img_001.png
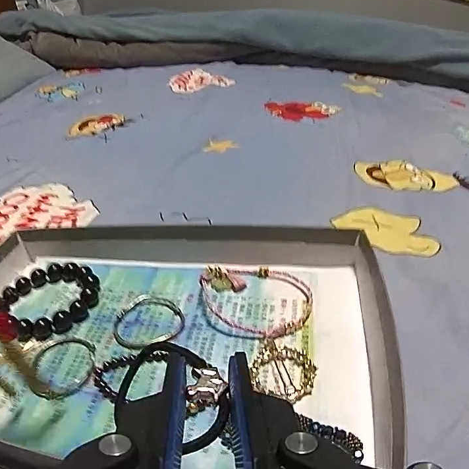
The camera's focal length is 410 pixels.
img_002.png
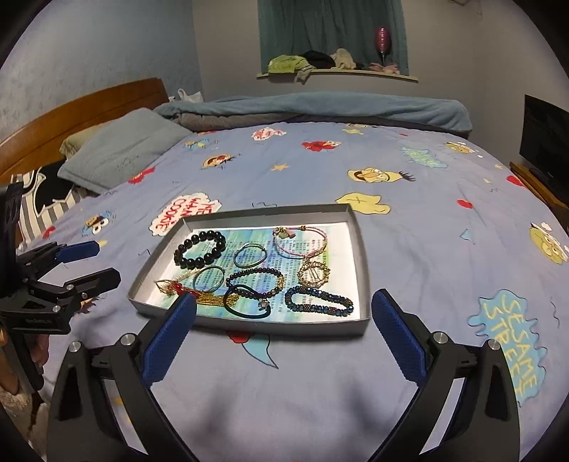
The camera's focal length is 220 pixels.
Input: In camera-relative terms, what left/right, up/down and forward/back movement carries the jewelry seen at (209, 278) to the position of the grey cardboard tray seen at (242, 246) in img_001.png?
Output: Right: 2.5 cm; up: 2.4 cm; forward: 0.1 cm.
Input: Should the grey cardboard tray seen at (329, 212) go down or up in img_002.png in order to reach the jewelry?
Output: Down.
